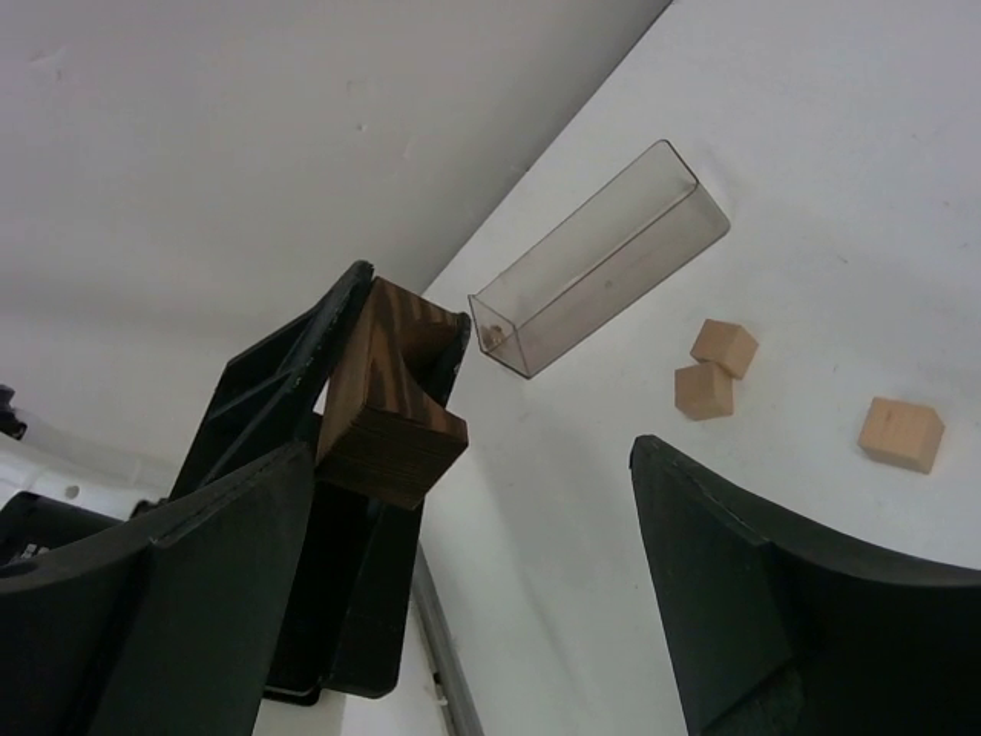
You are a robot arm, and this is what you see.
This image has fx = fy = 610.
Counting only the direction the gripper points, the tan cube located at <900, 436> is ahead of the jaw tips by ten centimetres.
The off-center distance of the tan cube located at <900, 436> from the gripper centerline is twenty-two centimetres to the right.
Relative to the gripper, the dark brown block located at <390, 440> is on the left.
